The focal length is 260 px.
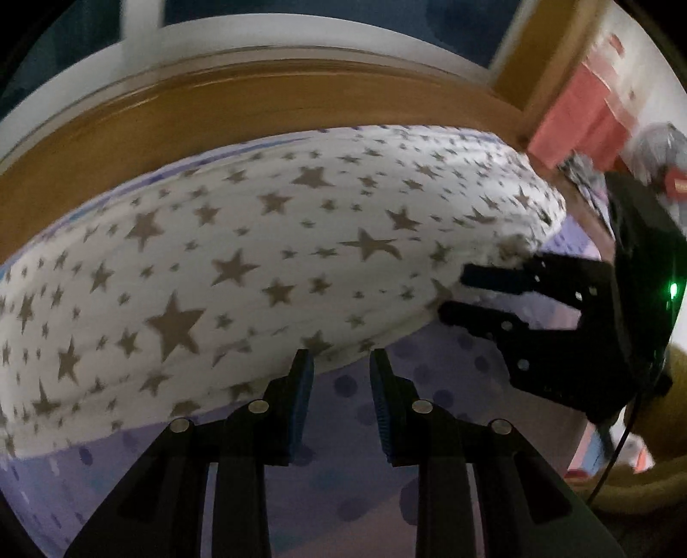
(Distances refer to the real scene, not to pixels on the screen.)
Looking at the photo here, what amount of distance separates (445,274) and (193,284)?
16.7 cm

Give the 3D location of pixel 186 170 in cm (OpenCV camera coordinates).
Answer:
(-13.0, -10.0, 17.8)

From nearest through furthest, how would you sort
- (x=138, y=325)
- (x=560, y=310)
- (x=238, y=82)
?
1. (x=138, y=325)
2. (x=238, y=82)
3. (x=560, y=310)

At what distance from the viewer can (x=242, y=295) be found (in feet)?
0.458

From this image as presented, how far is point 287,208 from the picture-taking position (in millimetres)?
175

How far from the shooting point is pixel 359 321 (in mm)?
150

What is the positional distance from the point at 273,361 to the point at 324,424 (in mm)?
42

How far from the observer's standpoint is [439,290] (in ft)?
0.573

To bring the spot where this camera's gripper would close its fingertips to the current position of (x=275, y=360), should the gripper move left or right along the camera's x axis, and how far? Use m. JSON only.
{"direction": "left", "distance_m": 0.033}

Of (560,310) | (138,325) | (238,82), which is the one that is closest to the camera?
(138,325)

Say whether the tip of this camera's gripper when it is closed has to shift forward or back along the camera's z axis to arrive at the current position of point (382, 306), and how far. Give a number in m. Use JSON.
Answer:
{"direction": "forward", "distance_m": 0.027}

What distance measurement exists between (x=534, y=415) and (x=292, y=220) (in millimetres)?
235

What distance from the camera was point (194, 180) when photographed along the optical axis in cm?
17.1

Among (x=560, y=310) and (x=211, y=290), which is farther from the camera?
(x=560, y=310)

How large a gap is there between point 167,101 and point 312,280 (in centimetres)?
18.7

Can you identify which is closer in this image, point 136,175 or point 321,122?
point 136,175

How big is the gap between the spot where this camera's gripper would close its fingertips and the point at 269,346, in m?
0.037

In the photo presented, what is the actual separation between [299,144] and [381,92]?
0.127m

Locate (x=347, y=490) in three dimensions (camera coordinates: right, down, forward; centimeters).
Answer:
(0.3, 10.5, 10.8)

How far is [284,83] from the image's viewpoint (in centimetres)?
18.0

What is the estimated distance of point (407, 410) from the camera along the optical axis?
7.8 cm

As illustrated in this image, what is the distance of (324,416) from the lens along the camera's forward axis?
0.410 ft

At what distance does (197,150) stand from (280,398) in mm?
217

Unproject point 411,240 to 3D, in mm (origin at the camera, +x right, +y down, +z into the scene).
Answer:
(52, -36, 186)

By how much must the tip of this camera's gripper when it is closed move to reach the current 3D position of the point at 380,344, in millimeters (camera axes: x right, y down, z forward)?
(23, -3, 19)

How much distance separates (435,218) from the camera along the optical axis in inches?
8.14

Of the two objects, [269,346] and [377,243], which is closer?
[269,346]
